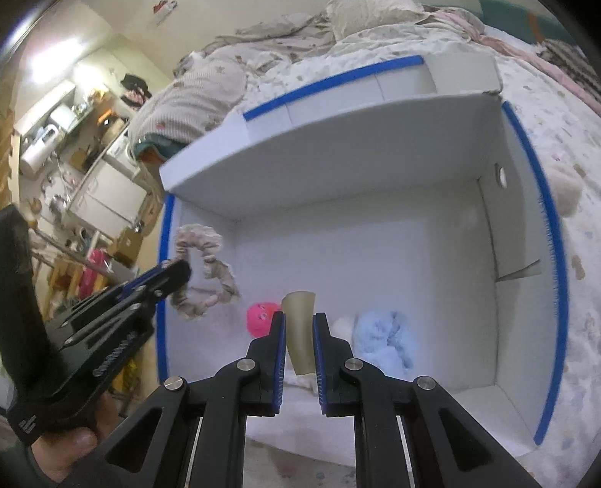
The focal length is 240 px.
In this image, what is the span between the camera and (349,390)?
0.063m

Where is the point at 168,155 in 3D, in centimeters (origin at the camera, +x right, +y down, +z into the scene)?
(-31.9, -22.0, 47.8)

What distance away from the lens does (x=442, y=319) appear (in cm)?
18.7

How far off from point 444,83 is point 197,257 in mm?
403

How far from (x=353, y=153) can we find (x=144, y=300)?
195 mm

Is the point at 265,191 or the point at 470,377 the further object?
the point at 265,191

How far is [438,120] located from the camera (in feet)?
0.442

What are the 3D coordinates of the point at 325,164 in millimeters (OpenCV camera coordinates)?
(23, -74, 208)

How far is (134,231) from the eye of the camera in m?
1.837

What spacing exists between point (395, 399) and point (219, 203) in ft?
0.919

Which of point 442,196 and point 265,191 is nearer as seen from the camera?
point 442,196

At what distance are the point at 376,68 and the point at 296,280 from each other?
1.151 feet

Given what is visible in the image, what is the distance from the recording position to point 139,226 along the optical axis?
6.739 ft

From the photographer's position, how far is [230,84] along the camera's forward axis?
26.76 inches

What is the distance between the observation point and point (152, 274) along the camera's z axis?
0.147 meters

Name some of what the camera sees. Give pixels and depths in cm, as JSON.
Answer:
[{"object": "pink plush", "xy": [259, 319], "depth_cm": 23.3}, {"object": "light blue fluffy scrunchie", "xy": [385, 334], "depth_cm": 17.5}]

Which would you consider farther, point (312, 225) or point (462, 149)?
point (312, 225)

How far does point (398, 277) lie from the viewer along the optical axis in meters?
0.218
